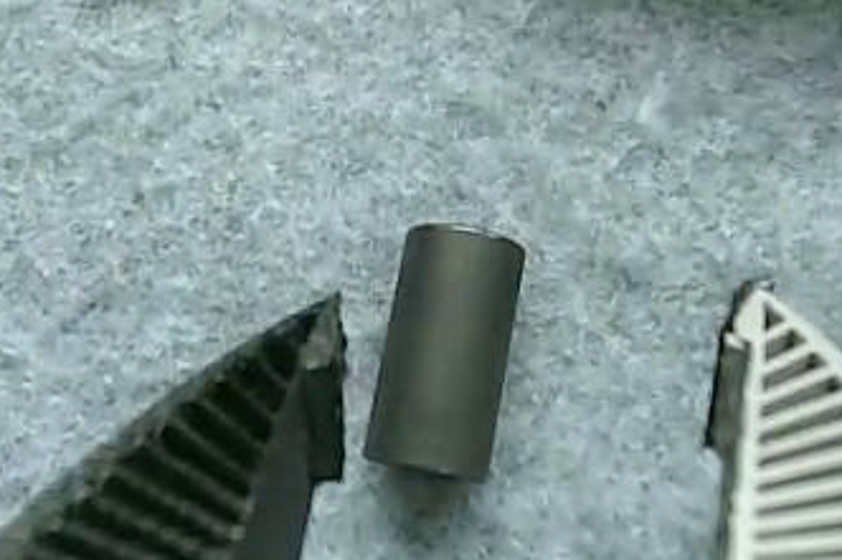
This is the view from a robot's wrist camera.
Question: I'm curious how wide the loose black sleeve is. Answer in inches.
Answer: about 0.7 in

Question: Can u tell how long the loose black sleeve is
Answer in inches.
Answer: about 1.3 in

